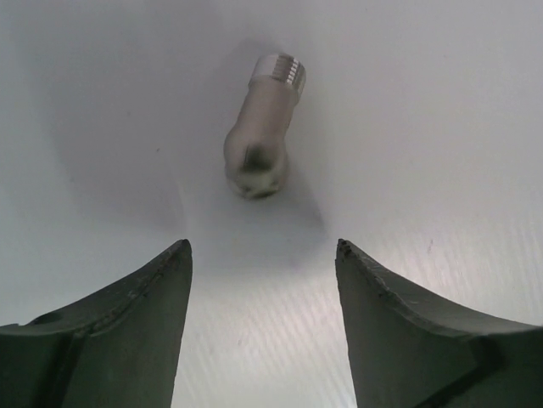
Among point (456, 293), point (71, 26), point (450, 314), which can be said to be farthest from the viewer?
point (456, 293)

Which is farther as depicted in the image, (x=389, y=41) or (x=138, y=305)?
(x=389, y=41)

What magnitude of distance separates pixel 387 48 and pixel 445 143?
0.046 meters

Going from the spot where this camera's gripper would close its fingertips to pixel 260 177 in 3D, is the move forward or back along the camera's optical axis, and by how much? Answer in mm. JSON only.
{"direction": "back", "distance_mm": 21}

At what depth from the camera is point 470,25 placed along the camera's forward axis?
0.146 meters

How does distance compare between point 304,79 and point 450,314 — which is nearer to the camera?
point 450,314

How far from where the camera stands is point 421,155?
0.155 metres

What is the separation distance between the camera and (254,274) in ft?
0.534

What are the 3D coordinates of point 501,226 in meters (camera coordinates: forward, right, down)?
(0.162, 0.102, 0.010)

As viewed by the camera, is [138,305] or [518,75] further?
[518,75]

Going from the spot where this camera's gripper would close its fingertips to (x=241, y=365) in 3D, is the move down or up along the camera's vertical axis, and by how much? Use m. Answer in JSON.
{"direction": "down", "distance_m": 0.058}

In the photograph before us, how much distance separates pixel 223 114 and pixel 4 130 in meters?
0.090

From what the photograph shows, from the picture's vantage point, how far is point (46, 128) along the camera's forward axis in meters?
0.148

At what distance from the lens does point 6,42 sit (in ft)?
0.463

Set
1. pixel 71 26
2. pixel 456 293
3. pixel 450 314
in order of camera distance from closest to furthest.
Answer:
pixel 450 314, pixel 71 26, pixel 456 293

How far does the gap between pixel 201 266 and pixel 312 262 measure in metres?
0.049

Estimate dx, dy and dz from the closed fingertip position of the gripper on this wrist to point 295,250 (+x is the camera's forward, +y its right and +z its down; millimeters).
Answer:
(12, 14, 2)

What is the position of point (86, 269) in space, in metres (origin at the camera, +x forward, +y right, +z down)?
(0.160, -0.082, 0.029)

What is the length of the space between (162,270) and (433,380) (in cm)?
7.6

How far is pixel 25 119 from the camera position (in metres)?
0.147

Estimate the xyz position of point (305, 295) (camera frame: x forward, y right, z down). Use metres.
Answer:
(0.166, 0.015, 0.041)

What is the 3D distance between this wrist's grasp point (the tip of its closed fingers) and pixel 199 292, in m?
0.039

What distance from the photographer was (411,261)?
0.539ft

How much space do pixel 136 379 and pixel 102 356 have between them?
0.071 ft

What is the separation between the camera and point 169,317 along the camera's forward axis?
113 mm

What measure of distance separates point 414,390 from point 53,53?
0.543 feet

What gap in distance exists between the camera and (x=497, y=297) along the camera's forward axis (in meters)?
0.169
